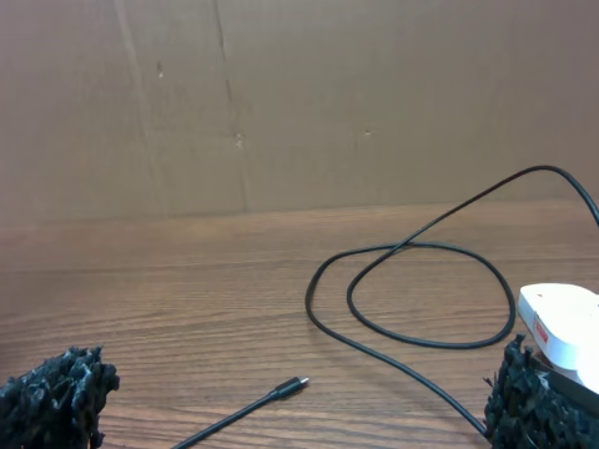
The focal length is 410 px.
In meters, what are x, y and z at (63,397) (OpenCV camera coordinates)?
(-0.046, 0.034, 0.079)

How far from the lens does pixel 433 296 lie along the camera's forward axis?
1.365 ft

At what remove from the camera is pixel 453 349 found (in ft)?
1.133

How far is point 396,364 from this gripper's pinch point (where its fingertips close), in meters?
0.257

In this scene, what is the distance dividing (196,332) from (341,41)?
0.414 m

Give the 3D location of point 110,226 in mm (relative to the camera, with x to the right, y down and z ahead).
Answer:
(-313, 3, 670)

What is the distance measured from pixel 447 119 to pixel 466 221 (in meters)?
0.148

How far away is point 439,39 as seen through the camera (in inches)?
20.87

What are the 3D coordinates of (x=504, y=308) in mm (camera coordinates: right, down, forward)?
(197, 81, 387)

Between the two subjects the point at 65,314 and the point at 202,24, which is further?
the point at 202,24

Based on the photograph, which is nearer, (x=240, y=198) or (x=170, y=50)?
(x=170, y=50)

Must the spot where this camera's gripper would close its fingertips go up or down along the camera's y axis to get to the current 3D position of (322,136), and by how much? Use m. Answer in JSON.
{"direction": "up", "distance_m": 0.165}

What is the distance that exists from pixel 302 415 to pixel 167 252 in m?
0.337

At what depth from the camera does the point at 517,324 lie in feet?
1.193

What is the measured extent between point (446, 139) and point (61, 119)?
23.21 inches

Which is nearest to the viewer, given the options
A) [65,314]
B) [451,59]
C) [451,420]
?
[451,420]

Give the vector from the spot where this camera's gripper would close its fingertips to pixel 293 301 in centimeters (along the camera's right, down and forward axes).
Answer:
(-0.6, 4.7, 33.6)

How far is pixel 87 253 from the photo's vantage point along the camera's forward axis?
0.586 meters

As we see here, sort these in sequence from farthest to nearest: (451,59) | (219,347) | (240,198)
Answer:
(240,198) > (451,59) > (219,347)

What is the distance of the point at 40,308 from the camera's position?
46.9 cm

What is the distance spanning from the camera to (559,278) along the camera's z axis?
16.55 inches

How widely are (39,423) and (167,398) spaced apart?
0.933 feet

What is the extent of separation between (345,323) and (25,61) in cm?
60.5

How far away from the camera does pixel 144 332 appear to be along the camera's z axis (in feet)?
1.342

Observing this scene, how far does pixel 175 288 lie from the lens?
478 mm

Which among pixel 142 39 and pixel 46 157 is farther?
pixel 46 157

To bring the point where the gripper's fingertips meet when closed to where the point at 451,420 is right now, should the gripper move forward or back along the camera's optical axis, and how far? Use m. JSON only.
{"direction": "forward", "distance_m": 0.191}
